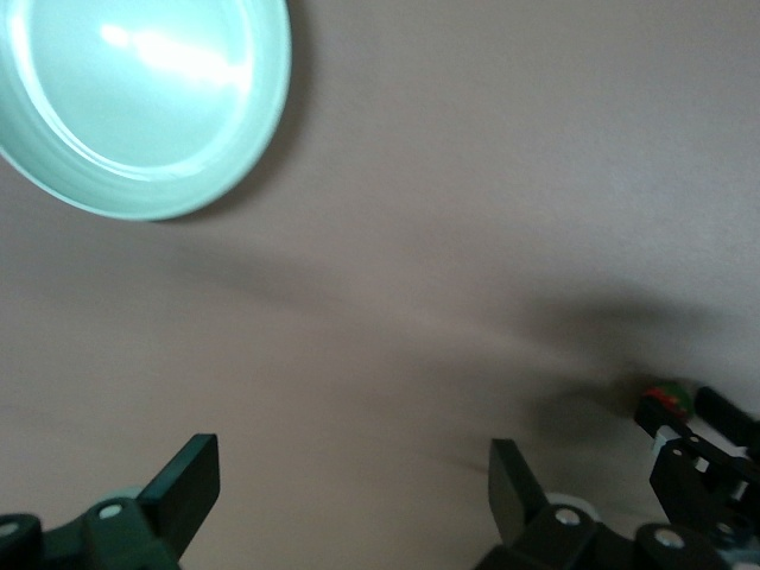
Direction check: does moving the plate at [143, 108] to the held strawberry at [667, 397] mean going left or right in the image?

Right.

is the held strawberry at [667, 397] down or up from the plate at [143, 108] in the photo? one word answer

Down.

